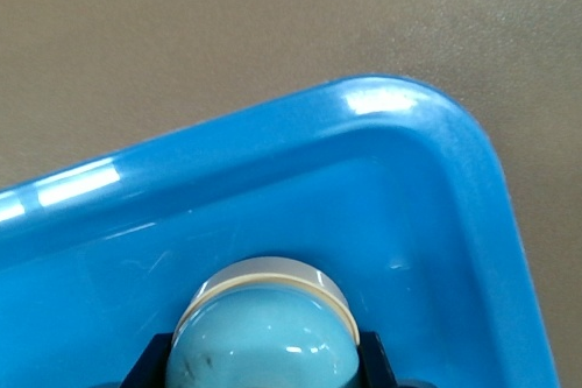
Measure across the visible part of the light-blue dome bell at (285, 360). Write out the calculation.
True size: about 5.4 cm
Edges: (168, 360), (359, 360)
Size in pixels = 359 - 168 = 191 px
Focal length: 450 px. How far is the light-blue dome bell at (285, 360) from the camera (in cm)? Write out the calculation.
Distance from the camera = focal length * true size / size in pixels = 450 * 5.4 / 191 = 12.7 cm
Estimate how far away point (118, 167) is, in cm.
11.7
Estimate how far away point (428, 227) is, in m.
0.14
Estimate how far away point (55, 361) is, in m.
0.16
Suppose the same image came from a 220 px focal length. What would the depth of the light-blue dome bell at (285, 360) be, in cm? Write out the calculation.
Distance from the camera = focal length * true size / size in pixels = 220 * 5.4 / 191 = 6.2 cm
